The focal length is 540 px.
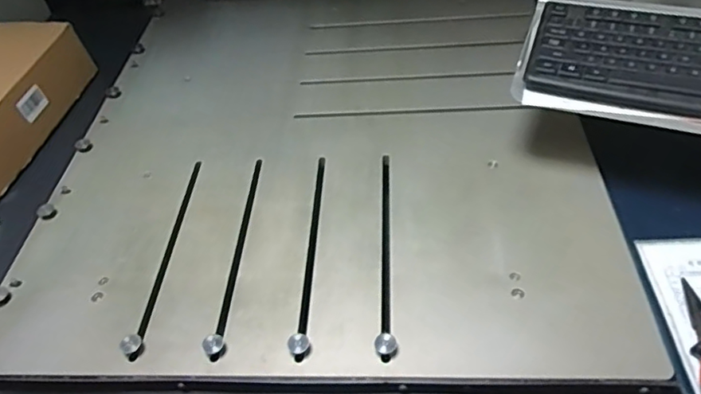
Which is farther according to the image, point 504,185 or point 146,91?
point 146,91

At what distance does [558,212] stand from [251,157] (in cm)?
36.8

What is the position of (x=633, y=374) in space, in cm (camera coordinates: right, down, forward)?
(23.7, 14.9, 43.9)

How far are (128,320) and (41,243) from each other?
0.181 m

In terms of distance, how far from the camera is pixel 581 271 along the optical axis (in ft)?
1.678

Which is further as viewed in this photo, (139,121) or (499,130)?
(139,121)

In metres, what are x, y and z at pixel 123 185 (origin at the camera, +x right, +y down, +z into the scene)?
(-0.280, -0.013, 0.661)

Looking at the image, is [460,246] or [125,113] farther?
[125,113]

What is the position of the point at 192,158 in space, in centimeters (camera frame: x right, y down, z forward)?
(-20.1, -4.7, 68.4)

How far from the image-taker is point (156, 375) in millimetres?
470

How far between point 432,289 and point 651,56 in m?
0.324

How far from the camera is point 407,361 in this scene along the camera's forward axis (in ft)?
1.515

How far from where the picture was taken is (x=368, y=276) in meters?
0.528

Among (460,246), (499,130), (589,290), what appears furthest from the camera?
(499,130)

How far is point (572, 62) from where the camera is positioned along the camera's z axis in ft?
1.842

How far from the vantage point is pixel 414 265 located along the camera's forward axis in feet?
1.761

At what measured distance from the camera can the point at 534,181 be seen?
2.008 ft

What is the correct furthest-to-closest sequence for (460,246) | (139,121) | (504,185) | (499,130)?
(139,121), (499,130), (504,185), (460,246)

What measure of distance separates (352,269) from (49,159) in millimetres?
483

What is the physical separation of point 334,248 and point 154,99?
1.319 feet

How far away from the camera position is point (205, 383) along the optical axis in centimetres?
47.0

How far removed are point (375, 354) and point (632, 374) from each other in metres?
0.216

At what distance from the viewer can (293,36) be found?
87.4 centimetres
